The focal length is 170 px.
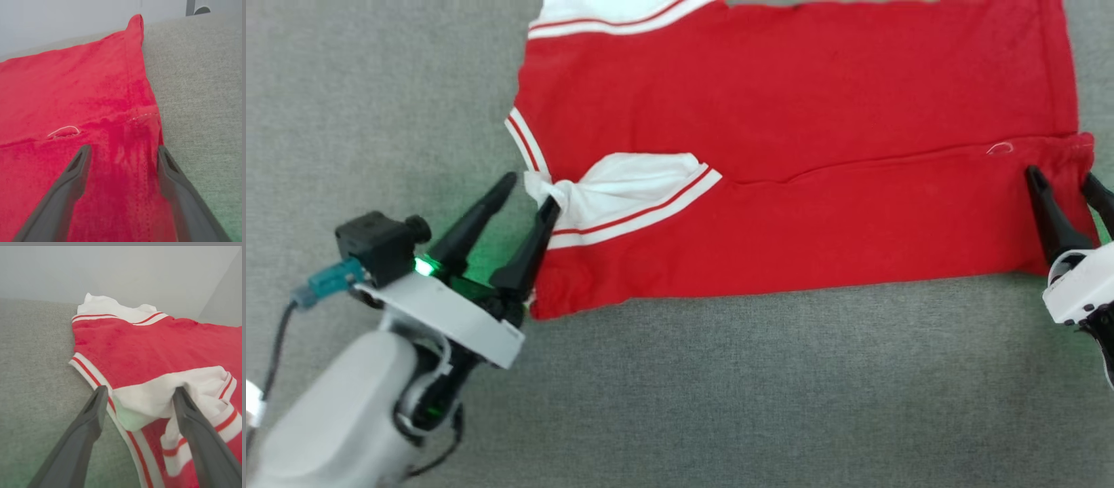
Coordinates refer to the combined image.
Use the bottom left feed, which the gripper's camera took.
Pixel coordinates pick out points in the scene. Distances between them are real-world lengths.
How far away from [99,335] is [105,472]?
13.9cm

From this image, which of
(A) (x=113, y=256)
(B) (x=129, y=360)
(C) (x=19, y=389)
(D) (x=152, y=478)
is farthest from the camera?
(A) (x=113, y=256)

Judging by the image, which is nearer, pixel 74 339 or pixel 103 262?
pixel 74 339

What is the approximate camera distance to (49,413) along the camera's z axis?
0.417ft

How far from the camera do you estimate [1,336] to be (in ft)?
0.574

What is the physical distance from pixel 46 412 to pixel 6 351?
7.7 centimetres

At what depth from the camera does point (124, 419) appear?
124mm

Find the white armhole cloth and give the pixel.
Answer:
(149, 401)

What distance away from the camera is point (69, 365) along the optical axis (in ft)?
0.535

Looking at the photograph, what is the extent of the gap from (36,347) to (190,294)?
524 mm

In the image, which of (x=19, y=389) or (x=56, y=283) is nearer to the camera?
(x=19, y=389)

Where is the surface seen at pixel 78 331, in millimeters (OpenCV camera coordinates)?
(-49, -42, 197)

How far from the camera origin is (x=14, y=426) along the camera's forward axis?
11.7 cm

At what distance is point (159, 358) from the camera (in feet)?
0.625

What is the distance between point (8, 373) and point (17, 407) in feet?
0.116

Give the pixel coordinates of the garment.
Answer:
(180, 347)

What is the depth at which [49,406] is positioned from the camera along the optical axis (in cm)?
13.1

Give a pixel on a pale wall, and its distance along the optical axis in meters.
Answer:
(96, 269), 0.395 meters

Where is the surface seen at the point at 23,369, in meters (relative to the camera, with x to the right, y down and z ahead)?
(-0.083, 0.002, 0.151)

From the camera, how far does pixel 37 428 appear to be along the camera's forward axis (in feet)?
0.389
